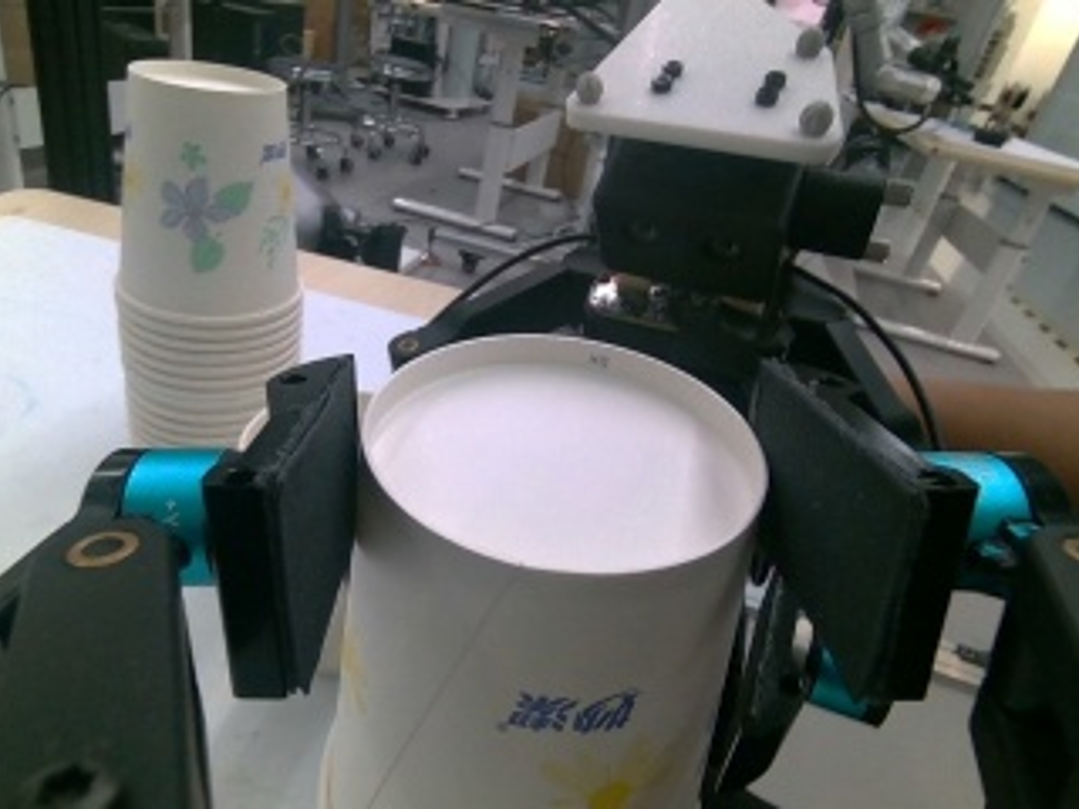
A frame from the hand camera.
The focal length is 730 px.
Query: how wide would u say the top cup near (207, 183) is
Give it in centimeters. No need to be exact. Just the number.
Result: 6
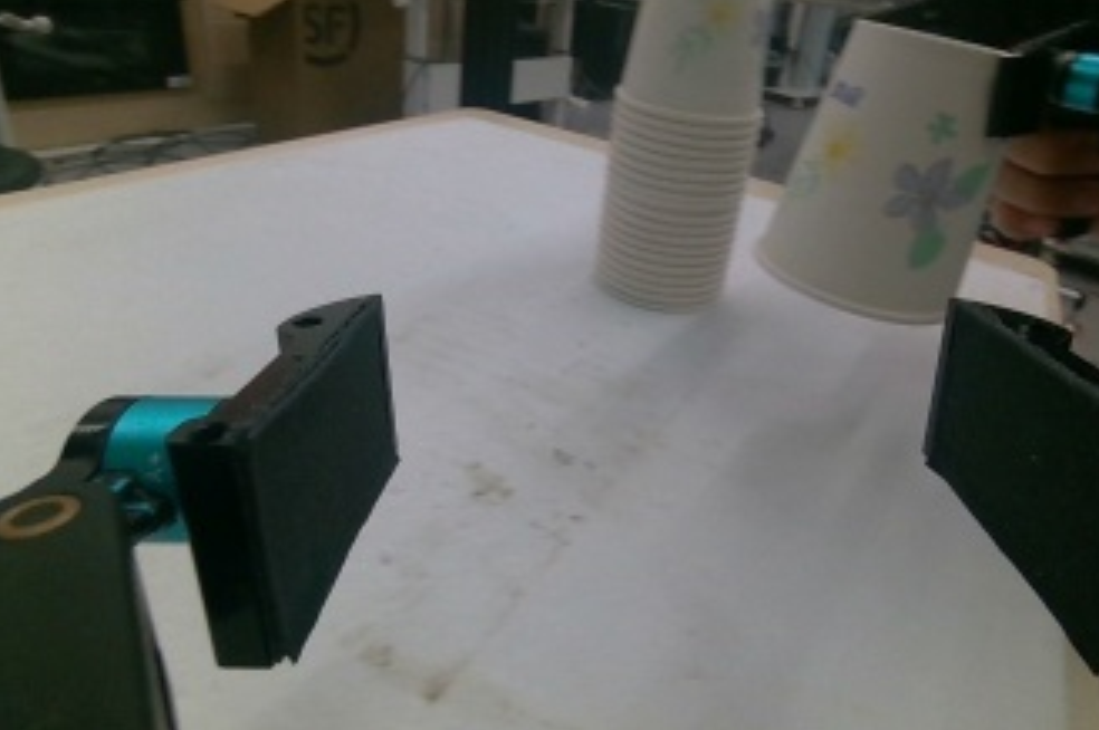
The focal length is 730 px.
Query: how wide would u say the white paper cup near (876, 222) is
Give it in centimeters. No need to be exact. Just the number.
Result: 6
